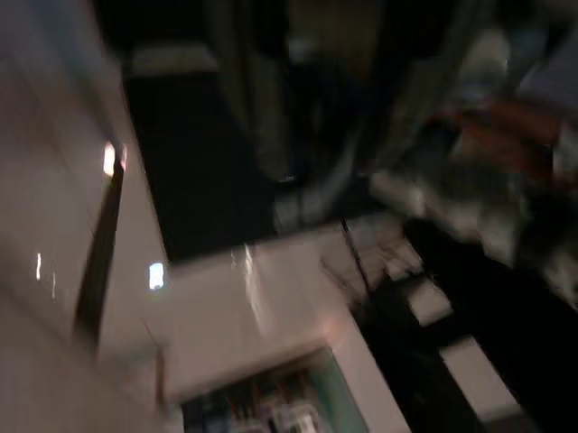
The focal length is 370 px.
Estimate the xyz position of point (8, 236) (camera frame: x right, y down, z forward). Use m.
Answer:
(-0.669, 0.058, 0.869)

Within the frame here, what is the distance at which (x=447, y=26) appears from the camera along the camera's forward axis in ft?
0.206

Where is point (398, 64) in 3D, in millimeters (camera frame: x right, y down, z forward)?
(21, -28, 70)

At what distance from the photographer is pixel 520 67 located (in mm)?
134

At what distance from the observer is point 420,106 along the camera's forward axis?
76 mm

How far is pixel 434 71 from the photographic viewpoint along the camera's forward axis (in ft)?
0.229

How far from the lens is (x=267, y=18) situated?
61 mm

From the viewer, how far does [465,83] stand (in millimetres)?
122

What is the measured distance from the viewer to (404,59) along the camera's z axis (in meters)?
0.069

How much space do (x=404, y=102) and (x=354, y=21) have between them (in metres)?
0.019

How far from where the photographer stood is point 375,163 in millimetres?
87

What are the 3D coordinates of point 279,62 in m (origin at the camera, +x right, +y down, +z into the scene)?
(-0.002, -0.028, 0.068)

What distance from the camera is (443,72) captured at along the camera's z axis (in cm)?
7.0
